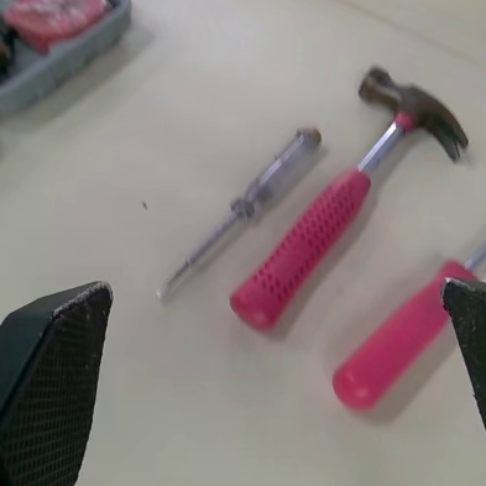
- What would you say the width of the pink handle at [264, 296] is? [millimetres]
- 20 mm
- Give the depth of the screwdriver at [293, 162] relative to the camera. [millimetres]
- 261 mm
